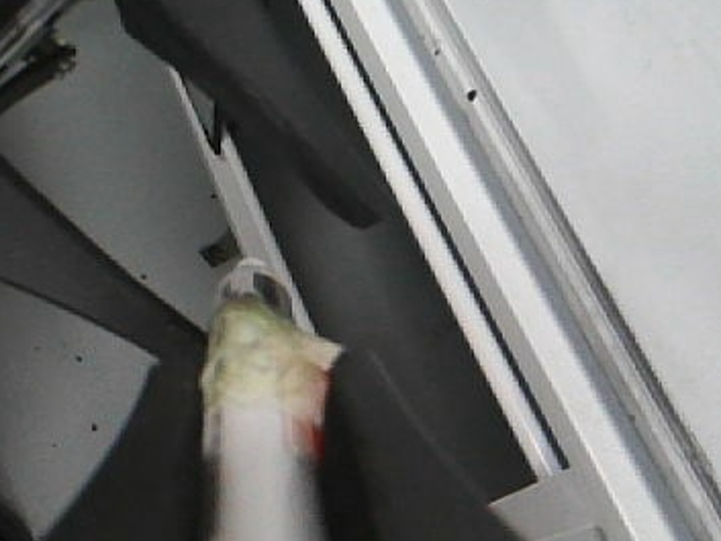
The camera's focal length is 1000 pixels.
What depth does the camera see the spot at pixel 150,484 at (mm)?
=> 85mm
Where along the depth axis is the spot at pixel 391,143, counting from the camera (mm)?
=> 422mm
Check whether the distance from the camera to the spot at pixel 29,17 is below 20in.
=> yes
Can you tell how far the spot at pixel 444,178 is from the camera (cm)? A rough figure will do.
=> 36cm
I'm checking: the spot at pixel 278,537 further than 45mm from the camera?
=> yes
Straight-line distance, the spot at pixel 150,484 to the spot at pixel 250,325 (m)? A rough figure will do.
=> 0.06m
